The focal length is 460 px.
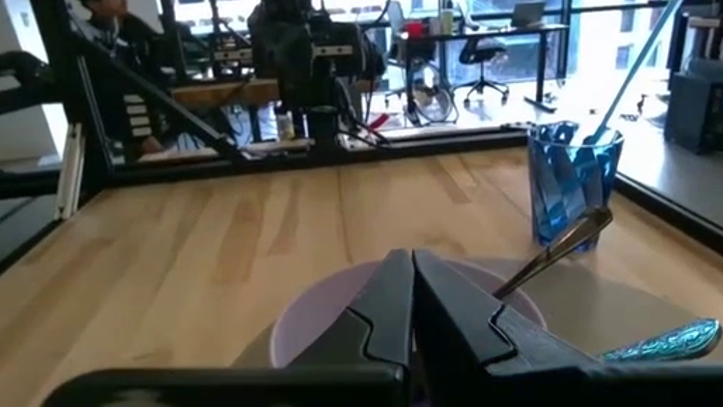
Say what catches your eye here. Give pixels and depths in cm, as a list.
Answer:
- blue cup (571, 176): 41.9 cm

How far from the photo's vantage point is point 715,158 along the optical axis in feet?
9.51

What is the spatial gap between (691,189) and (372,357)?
3077 millimetres

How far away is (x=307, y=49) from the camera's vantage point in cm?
55.3

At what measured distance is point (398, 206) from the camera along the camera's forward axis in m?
0.59

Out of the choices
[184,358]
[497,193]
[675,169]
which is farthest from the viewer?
[675,169]

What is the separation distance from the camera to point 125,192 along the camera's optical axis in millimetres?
725

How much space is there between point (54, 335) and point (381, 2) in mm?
4512

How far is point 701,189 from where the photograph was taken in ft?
8.20

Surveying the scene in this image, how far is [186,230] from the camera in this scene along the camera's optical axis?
1.879ft

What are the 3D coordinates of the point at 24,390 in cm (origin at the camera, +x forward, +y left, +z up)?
(34.0, 24.4, -13.5)

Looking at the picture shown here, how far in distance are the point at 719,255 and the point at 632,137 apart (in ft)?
11.59

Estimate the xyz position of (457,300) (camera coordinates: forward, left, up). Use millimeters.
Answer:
(80, -17, -17)

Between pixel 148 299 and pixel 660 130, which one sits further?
pixel 660 130

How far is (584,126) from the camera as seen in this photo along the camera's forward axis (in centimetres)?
46.7

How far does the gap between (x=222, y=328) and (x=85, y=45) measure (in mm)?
512

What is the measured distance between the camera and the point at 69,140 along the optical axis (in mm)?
687

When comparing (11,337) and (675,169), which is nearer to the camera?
(11,337)
